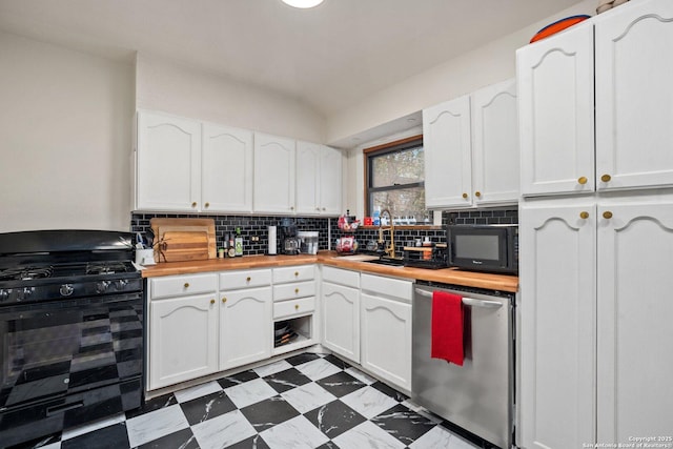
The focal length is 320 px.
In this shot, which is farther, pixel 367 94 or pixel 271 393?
pixel 367 94

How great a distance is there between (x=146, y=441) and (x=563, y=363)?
2078 mm

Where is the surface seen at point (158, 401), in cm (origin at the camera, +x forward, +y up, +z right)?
(209, -114, -115)

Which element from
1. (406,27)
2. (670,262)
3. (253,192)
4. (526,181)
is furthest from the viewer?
(253,192)

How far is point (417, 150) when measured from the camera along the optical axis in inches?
118

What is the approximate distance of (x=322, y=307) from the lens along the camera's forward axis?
9.34 ft

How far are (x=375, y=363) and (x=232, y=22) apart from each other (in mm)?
2520

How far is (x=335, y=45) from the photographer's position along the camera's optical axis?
2410mm

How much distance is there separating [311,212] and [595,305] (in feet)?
7.88

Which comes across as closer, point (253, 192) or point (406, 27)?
point (406, 27)

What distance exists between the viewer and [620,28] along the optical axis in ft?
4.17

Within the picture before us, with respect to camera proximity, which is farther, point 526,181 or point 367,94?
point 367,94

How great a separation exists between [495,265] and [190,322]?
199 centimetres

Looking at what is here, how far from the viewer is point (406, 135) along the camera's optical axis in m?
3.02

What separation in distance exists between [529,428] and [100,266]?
261 cm

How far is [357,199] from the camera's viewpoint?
3.53 metres

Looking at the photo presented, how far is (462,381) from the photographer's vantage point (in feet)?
5.73

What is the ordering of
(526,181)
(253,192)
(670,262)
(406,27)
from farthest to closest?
(253,192), (406,27), (526,181), (670,262)

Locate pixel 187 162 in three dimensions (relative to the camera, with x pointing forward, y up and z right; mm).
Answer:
(2537, 486, -1165)

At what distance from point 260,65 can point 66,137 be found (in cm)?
156

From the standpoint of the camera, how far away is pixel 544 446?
1.48 metres

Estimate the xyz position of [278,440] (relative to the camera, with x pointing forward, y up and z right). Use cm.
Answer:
(173, -115, -31)

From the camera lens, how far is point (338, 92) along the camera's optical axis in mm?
3082
